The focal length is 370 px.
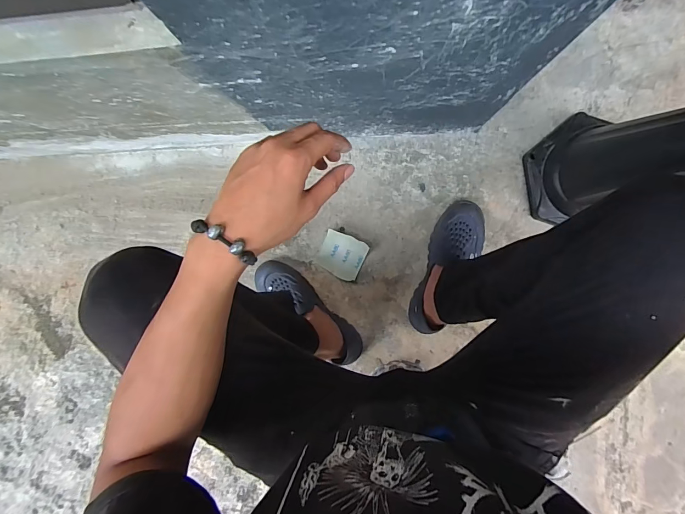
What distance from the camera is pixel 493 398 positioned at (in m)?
0.446

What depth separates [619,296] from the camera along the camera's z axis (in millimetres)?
355

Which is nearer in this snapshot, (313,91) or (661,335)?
(661,335)

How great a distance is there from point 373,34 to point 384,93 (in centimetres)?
17.2

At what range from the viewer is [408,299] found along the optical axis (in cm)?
82.9

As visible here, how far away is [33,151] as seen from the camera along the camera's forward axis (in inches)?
32.20

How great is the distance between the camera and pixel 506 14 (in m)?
0.339

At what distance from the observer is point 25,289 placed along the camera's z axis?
34.36 inches

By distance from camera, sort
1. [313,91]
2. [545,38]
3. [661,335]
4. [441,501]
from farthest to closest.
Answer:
[313,91], [545,38], [661,335], [441,501]

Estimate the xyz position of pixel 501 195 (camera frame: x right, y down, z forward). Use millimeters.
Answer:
(340, -132, 797)

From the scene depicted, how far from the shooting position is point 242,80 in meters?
0.466

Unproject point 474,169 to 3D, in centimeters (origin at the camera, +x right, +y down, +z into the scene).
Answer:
(28.3, -18.8, 79.8)

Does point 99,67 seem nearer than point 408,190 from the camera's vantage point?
Yes

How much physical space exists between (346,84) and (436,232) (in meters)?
0.398

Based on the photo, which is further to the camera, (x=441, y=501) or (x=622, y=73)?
(x=622, y=73)

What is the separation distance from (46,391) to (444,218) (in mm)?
1006

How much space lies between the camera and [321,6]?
0.315 meters

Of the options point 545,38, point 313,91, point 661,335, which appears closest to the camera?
point 661,335

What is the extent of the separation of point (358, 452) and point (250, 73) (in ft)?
1.457

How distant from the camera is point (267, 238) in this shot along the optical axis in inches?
12.93

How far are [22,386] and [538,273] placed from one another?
113.0cm

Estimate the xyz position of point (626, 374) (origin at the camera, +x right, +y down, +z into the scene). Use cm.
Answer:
(28.8, 11.9, 37.7)

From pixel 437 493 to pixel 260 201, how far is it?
0.290 metres
